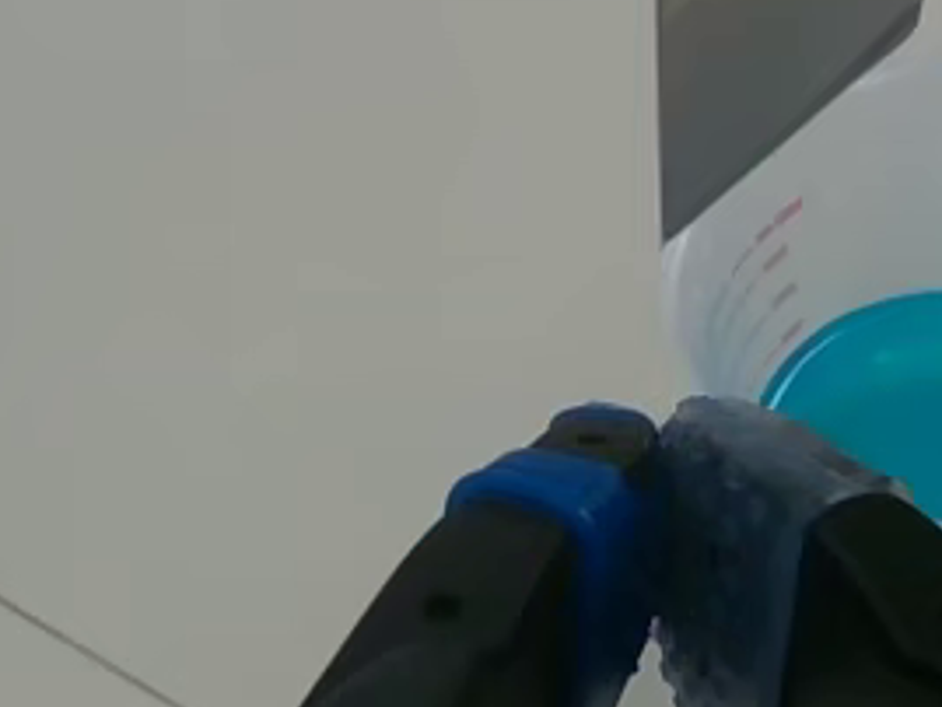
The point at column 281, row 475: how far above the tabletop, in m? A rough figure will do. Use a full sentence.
Relative to the tabletop, the height of the point at column 281, row 475 is 0.00 m.
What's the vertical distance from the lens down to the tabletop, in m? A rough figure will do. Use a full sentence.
The camera is 0.26 m above the tabletop.
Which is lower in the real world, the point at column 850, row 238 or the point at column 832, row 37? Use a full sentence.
The one that's lower is the point at column 850, row 238.
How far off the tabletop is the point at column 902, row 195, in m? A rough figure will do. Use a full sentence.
Measured up from the tabletop, the point at column 902, row 195 is at 0.06 m.
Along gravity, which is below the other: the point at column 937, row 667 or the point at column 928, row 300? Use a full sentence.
Of the point at column 937, row 667 and the point at column 928, row 300, the point at column 928, row 300 is lower.
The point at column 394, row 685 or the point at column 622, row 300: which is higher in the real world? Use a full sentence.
The one that's higher is the point at column 394, row 685.
